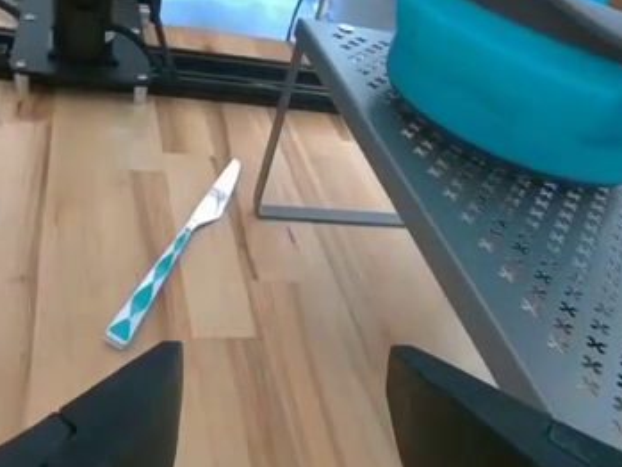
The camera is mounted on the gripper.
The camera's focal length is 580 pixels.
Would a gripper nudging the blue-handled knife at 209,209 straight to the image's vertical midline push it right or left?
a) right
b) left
a
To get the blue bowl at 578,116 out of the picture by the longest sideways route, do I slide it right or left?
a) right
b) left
b
